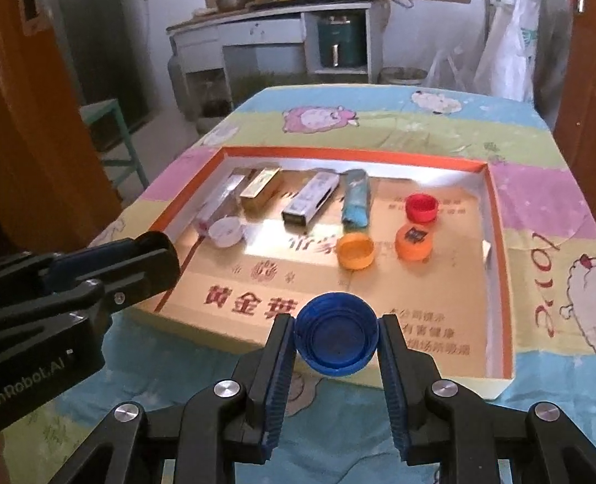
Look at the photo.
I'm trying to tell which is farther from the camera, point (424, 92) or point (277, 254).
point (424, 92)

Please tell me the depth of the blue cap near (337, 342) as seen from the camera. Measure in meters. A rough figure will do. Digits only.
0.12

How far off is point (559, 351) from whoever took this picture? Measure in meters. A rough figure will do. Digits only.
0.18

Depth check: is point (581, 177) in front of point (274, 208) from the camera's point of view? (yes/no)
No

